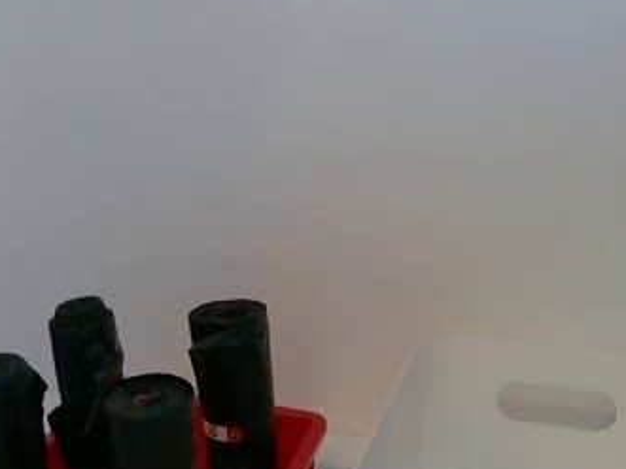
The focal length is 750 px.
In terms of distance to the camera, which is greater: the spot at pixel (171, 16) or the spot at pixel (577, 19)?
spot at pixel (171, 16)
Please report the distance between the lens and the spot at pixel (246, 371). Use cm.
43.1
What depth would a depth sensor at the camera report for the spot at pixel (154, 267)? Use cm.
62.3
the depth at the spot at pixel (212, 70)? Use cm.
56.2
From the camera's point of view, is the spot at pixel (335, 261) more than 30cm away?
Yep.
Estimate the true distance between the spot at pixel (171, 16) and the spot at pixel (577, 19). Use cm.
28.1
